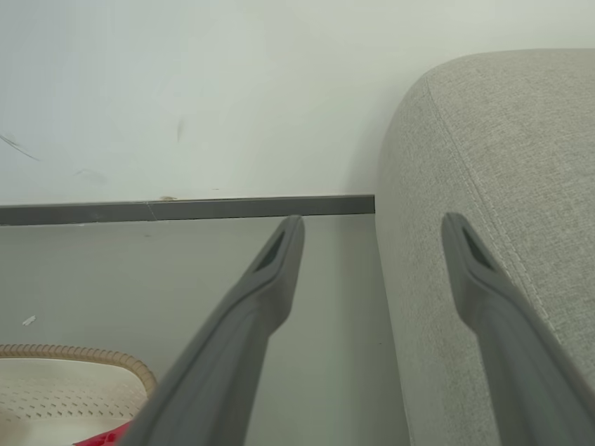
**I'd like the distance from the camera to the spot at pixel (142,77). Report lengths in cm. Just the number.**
46.7

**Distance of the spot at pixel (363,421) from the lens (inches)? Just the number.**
16.3

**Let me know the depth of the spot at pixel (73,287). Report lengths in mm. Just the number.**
590

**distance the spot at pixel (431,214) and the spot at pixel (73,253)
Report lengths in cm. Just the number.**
61.7

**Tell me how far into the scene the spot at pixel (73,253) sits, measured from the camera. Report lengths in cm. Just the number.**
63.9

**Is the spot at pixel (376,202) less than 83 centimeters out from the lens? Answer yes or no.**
yes

